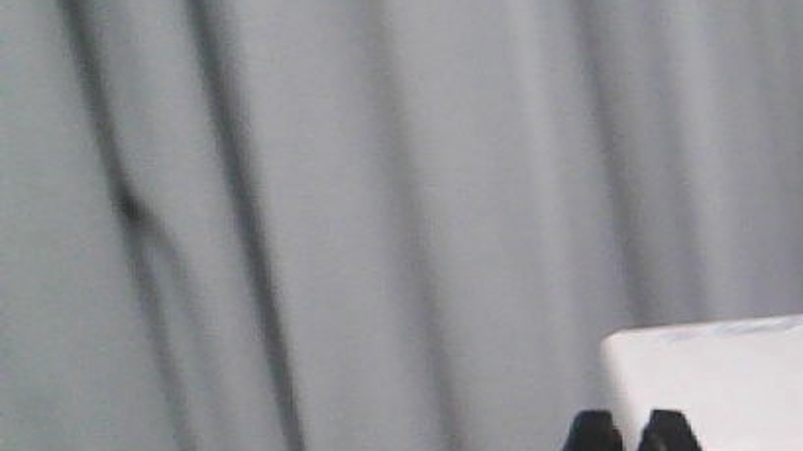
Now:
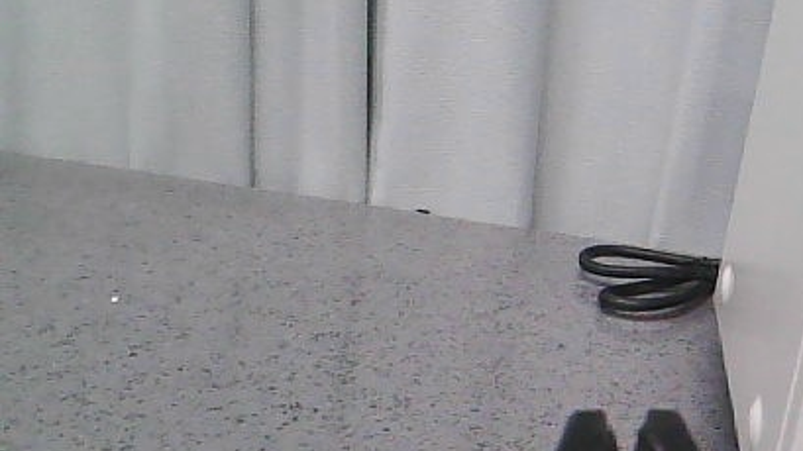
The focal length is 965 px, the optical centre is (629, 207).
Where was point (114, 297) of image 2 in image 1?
out of view
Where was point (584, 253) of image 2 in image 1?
out of view
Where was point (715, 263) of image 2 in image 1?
out of view
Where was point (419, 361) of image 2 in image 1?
out of view
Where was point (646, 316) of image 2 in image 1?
out of view
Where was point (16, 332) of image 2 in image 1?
out of view
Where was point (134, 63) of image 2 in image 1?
out of view
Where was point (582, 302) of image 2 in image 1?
out of view
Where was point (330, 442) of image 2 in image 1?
out of view
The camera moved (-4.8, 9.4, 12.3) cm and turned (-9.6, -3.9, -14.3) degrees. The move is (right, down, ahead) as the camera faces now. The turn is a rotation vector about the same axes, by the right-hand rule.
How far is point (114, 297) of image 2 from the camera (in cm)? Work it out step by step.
Match in image 1: out of view, so can't triangulate
Depth by eye: about 47.0 cm
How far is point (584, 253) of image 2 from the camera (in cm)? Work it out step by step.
Match in image 1: out of view, so can't triangulate
Depth by eye: about 57.9 cm
